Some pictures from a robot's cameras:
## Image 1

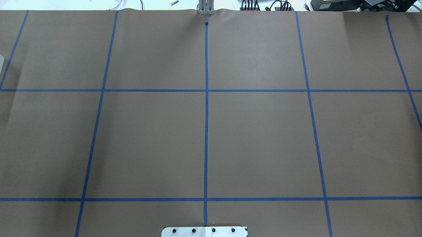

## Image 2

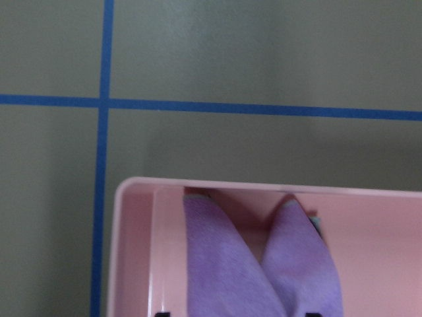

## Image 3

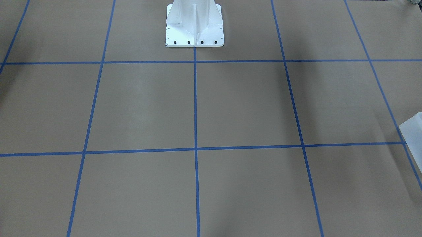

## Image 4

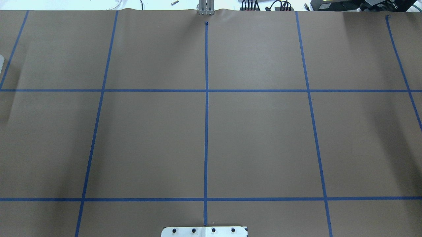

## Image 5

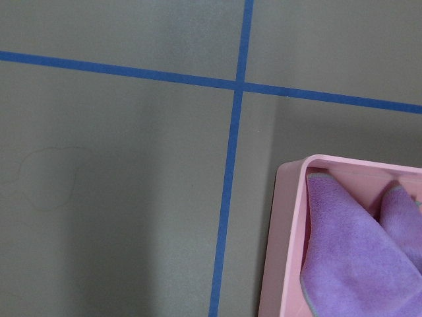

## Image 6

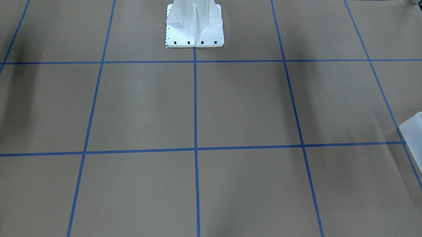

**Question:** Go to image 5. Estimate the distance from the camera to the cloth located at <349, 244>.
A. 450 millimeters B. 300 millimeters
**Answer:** B

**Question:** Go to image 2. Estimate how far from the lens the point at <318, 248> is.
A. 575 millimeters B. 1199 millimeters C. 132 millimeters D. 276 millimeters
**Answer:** D

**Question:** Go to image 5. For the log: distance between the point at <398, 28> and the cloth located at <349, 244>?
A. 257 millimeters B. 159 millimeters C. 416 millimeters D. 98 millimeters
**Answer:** A

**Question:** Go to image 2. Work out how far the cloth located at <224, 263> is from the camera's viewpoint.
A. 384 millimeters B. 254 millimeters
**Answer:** B

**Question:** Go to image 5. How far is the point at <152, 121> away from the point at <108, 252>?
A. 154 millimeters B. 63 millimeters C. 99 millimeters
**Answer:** A

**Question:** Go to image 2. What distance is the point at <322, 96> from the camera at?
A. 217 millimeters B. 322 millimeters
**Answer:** B

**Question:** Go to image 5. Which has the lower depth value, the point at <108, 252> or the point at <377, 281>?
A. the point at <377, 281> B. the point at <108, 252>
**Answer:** A

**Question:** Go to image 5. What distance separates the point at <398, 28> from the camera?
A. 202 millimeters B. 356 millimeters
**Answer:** B

